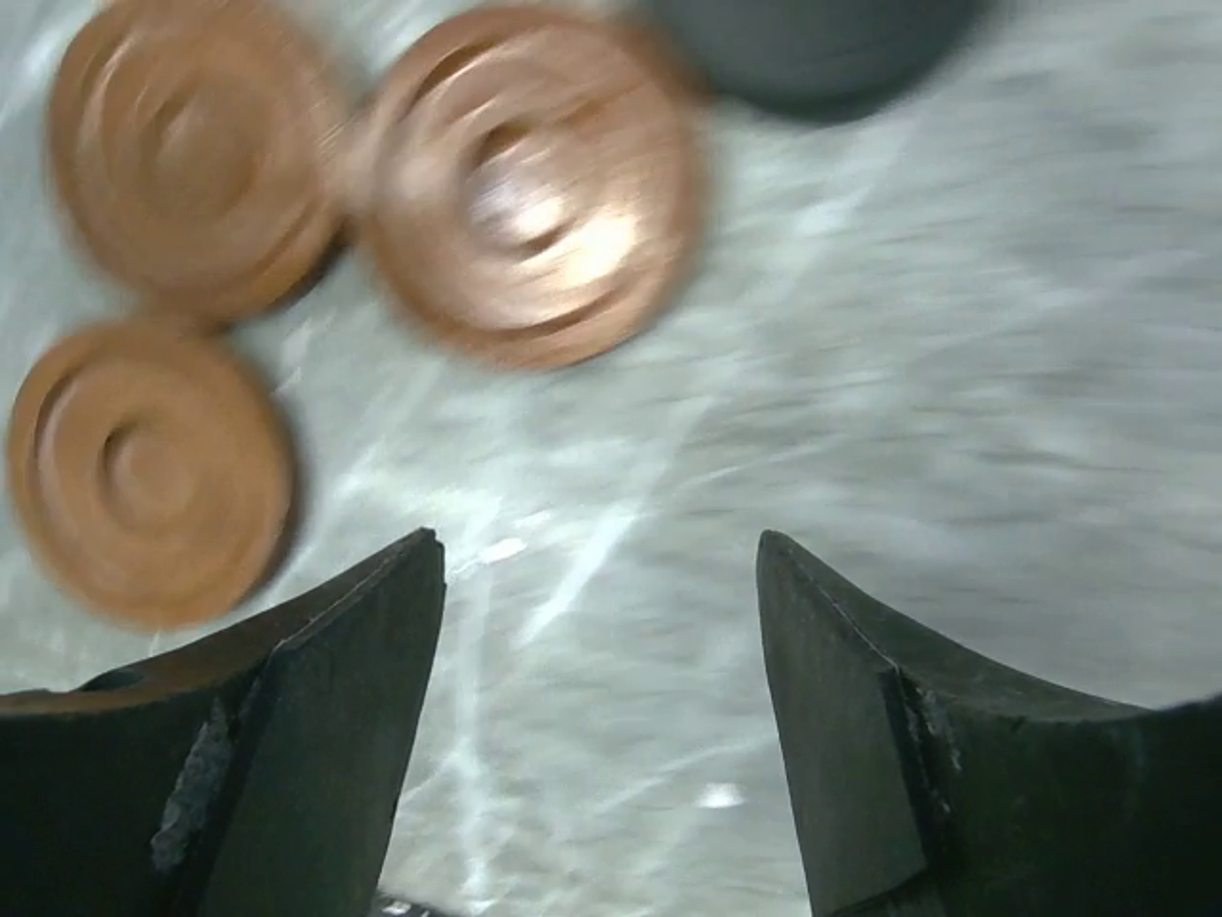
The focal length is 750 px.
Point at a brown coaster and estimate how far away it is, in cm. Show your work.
Position in the image: (149, 457)
Opposite edges: (150, 321), (150, 627)
Span in pixels = 627 - 321 = 306 px
True span: about 10.6 cm
Depth = focal length * true span / span in pixels = 750 * 10.6 / 306 = 26.0 cm
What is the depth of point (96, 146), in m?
0.245
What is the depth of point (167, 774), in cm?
6.1
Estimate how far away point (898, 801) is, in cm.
7.0
